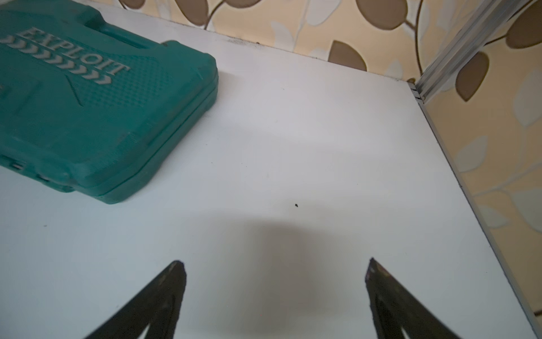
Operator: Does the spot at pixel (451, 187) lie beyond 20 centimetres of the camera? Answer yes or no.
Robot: Yes
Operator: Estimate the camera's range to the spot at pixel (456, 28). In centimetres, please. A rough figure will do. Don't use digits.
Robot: Thirty-six centimetres
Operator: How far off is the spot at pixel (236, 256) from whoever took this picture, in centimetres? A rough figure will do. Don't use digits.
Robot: Eighteen centimetres
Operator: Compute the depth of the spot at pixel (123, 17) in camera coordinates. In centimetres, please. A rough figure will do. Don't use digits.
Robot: Thirty-seven centimetres
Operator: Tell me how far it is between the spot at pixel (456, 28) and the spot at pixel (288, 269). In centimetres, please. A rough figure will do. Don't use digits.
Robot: Fifty centimetres
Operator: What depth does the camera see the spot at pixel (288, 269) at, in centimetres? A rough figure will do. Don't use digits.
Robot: Eighteen centimetres
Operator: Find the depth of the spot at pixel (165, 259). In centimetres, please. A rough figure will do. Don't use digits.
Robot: Sixteen centimetres
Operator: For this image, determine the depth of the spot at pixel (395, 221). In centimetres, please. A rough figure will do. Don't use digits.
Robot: Twenty-three centimetres
